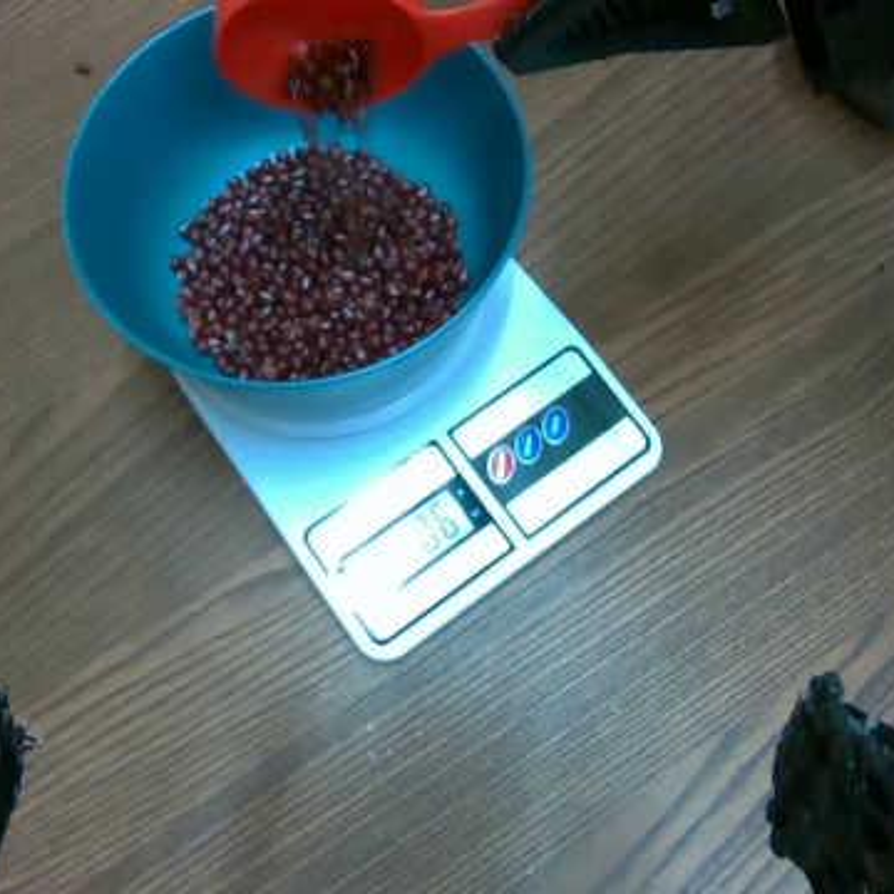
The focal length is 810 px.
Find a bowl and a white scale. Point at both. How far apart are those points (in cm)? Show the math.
Bowl: pixel (172, 135), depth ≈ 33.0 cm
White scale: pixel (420, 487), depth ≈ 33.2 cm
Offset across the image ≈ 17.7 cm
Depth offset = 33.2 - 33.0 = 0.2 cm
Distance = √(offset across the image² + depth offset²) = √(17.7² + 0.2²) = 17.7 cm
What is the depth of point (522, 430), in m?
0.337
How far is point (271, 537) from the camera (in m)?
0.350
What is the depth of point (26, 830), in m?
0.318
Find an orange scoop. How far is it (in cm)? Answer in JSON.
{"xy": [254, 70], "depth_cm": 26.0}
